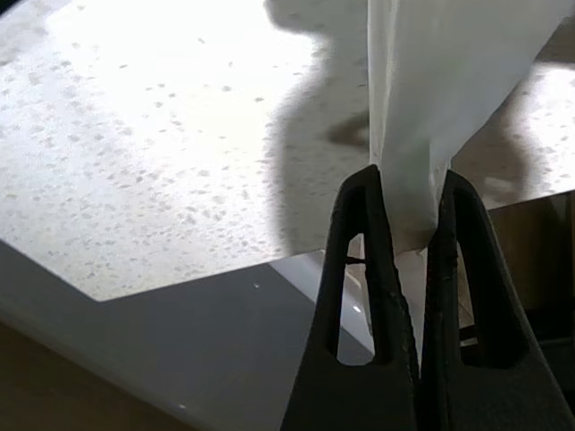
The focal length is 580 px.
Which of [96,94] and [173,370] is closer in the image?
[96,94]

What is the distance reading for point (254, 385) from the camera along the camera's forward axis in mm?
1510

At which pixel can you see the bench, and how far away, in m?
(142, 111), 0.235 m

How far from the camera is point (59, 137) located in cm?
26.3

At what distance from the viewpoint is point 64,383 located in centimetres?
138.1

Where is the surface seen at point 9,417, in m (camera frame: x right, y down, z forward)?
(-0.583, 0.429, 1.304)

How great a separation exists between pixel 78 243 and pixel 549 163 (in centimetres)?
25.3

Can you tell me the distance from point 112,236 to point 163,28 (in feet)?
0.491

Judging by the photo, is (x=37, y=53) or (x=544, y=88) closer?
(x=544, y=88)

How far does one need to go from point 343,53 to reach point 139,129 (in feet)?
0.322

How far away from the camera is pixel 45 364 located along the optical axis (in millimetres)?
1363

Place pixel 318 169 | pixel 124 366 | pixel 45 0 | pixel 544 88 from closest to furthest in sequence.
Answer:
1. pixel 544 88
2. pixel 45 0
3. pixel 318 169
4. pixel 124 366

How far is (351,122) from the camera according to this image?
0.685 ft

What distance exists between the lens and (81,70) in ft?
0.742

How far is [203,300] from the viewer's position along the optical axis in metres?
1.431

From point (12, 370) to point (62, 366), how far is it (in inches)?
4.00

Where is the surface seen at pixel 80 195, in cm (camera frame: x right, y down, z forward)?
(-9.9, -0.9, 29.7)

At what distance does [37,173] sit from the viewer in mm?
291
